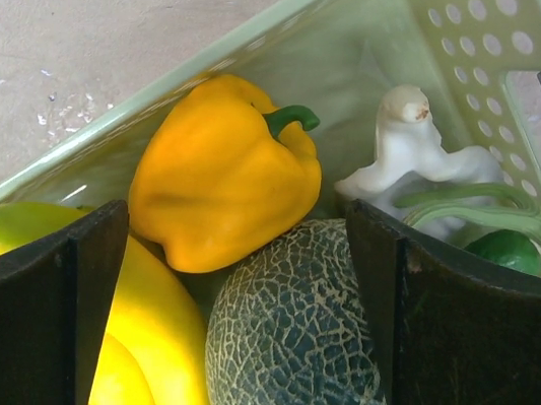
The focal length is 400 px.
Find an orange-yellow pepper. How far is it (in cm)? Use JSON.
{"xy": [226, 179], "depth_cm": 14.9}
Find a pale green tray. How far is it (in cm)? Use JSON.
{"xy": [393, 16], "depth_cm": 19.2}
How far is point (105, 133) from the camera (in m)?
0.14
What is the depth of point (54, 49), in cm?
20.6
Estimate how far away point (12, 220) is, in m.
0.12
